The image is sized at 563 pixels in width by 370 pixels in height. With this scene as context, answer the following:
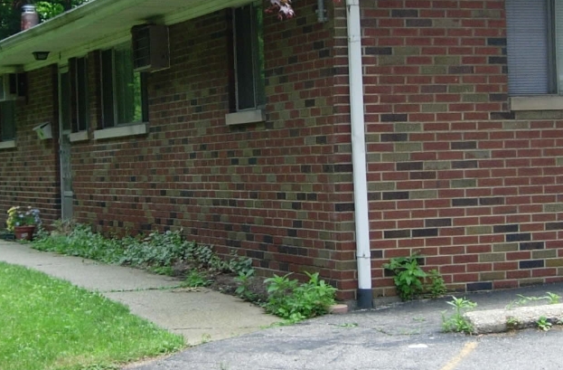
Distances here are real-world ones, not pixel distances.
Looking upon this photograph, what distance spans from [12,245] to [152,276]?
4832mm

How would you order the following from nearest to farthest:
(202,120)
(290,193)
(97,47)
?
(290,193)
(202,120)
(97,47)

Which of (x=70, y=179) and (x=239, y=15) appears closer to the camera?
(x=239, y=15)

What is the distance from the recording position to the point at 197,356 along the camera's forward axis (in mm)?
6825

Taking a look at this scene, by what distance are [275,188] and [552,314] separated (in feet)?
10.3

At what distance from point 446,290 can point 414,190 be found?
946 millimetres

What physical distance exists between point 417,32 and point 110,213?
612cm

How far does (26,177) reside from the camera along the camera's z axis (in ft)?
54.1

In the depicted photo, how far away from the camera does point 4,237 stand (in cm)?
1597

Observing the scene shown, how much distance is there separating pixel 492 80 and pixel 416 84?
29.5 inches

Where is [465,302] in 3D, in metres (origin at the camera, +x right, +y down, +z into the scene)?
(1.46, 0.93, 7.72)

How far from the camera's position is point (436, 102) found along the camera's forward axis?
872 centimetres

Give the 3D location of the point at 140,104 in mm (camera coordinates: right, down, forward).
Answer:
(-1844, -1052, 12626)

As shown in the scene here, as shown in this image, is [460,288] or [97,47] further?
[97,47]

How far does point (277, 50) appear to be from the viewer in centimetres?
931

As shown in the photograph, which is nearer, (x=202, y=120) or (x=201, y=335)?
(x=201, y=335)

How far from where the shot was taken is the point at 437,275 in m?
8.63

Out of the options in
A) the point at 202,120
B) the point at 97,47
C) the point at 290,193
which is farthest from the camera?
the point at 97,47

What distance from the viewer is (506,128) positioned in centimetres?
891

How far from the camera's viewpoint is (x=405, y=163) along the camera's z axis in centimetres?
863

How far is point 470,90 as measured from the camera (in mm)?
8803

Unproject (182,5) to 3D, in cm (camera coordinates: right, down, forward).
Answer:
(-110, -200, 1079)

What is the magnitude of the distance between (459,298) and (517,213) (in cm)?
115
